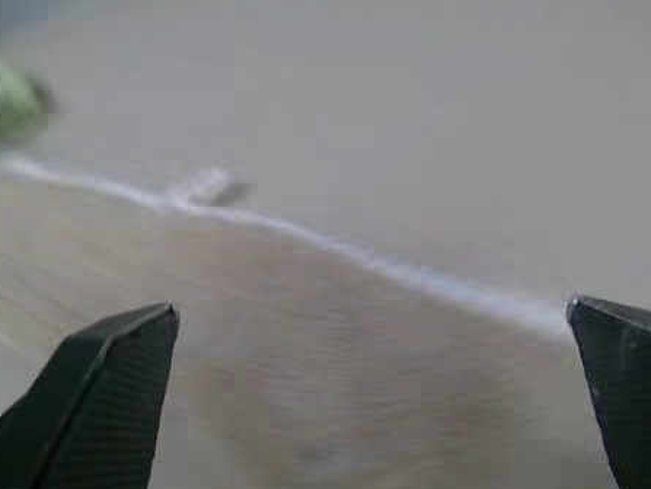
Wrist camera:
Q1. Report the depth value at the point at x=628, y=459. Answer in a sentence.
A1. The estimated depth of the point at x=628, y=459 from the camera is 8.2 cm.

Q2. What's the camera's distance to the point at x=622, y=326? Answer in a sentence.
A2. Along the camera's viewing axis, the point at x=622, y=326 is 8.5 cm out.

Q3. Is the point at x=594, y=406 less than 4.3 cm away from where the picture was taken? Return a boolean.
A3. False

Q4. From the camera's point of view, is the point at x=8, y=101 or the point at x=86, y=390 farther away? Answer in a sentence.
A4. In this photo, of the point at x=86, y=390 and the point at x=8, y=101, the more distant one is the point at x=8, y=101.

